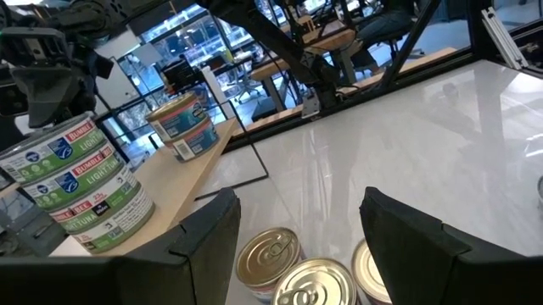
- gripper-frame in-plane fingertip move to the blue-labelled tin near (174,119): 16 centimeters left and 3 centimeters down
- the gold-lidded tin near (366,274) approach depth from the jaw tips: 11 centimeters
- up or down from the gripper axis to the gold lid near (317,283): down
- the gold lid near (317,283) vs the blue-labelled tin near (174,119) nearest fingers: the gold lid
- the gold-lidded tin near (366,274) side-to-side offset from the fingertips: 8 centimeters right
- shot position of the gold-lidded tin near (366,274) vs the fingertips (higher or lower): lower
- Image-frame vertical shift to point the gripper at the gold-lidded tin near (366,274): down
